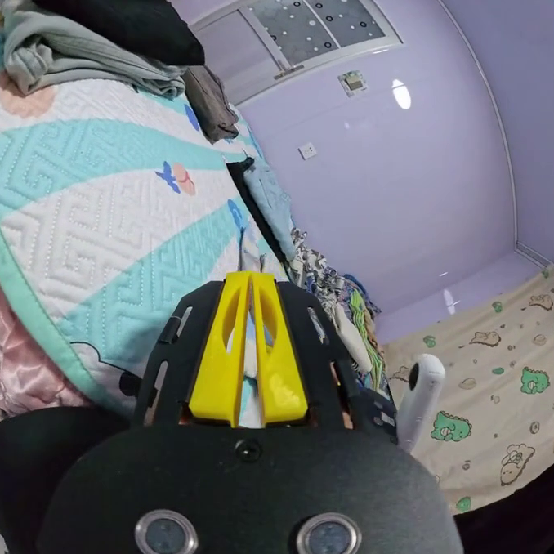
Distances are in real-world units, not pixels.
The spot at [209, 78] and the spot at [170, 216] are 762 mm apart.
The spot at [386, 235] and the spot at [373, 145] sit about 771 mm from each other.
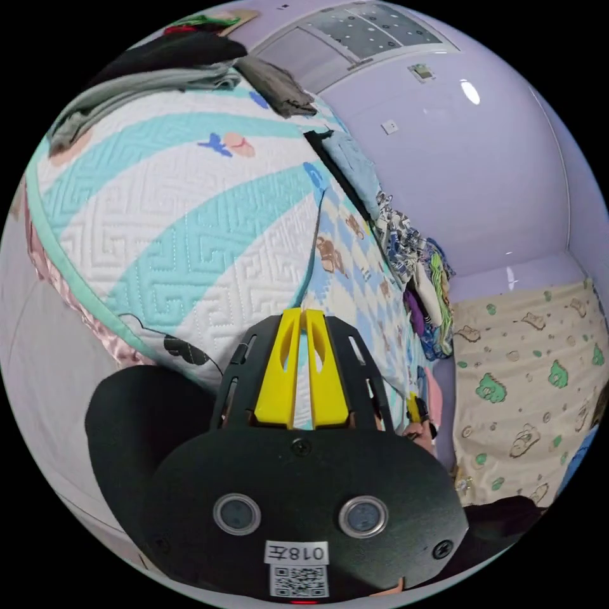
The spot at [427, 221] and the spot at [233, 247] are 1903 mm apart.
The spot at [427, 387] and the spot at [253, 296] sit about 1182 mm from each other.
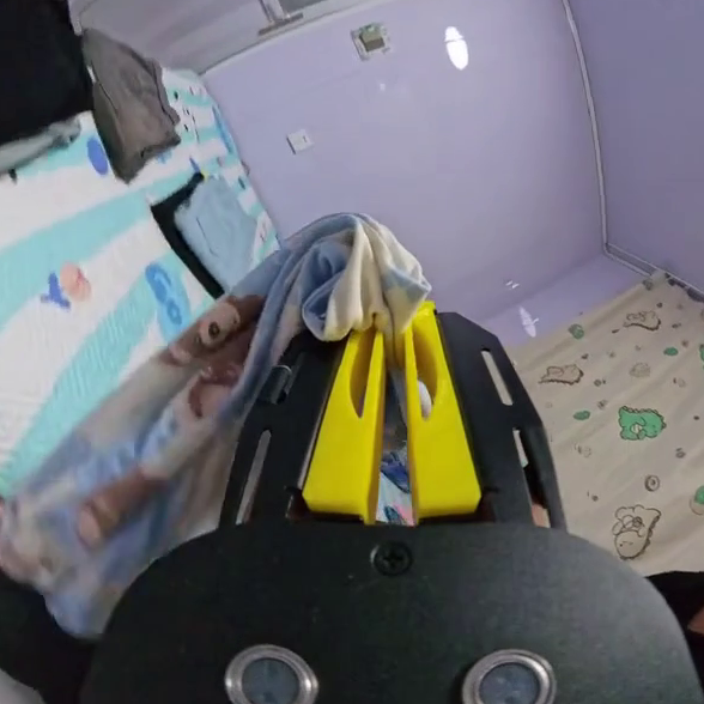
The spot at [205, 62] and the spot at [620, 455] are 2923 mm apart.
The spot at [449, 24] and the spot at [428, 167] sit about 905 mm from each other.
